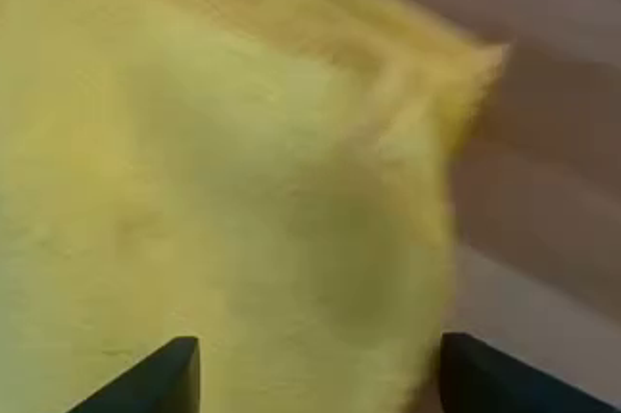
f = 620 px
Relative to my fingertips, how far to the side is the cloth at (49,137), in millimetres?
55 millimetres to the left.
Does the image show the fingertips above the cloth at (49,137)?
No.
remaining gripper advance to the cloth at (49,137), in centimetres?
3.5 centimetres.
